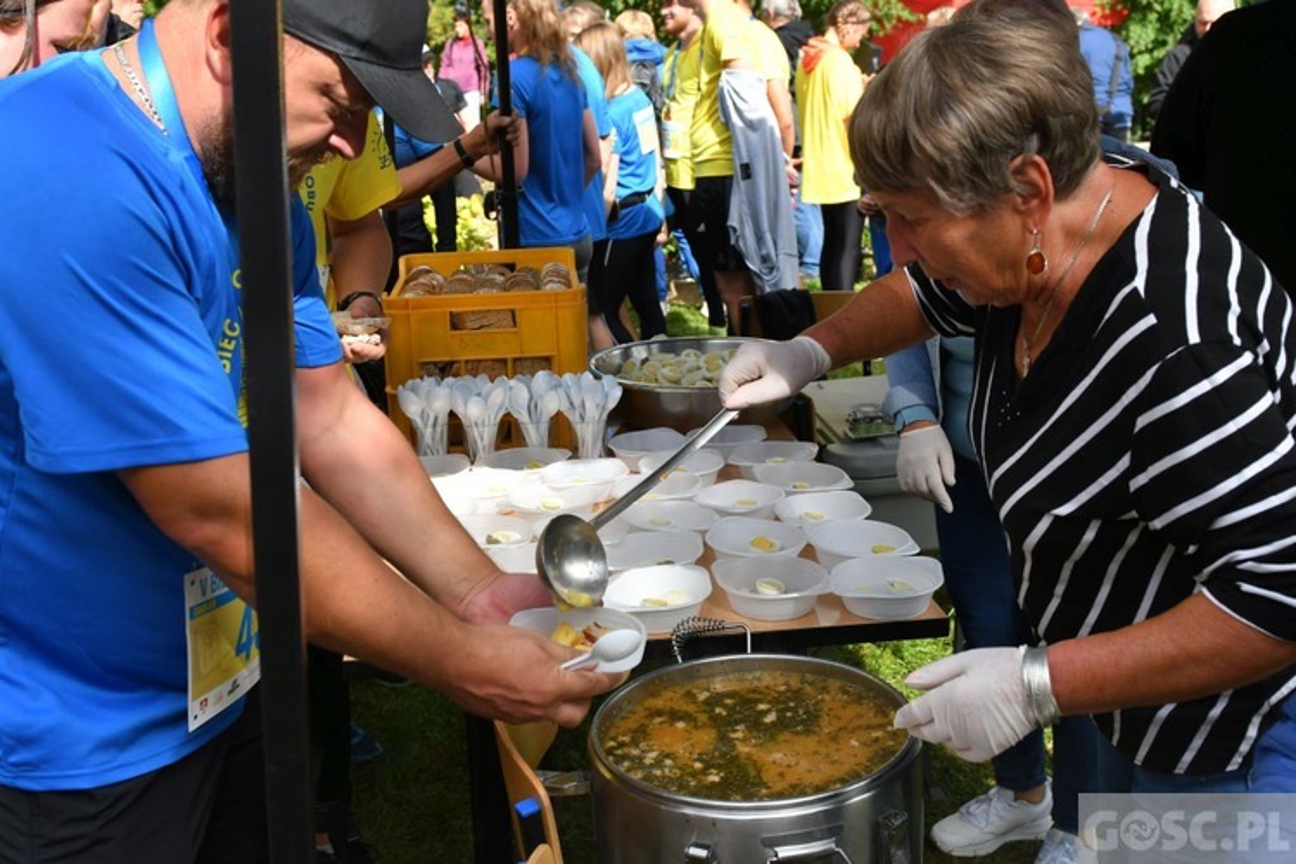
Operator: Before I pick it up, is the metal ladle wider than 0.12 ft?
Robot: yes
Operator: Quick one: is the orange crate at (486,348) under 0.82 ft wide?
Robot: no
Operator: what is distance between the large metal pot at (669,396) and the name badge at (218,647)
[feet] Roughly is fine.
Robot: 5 ft
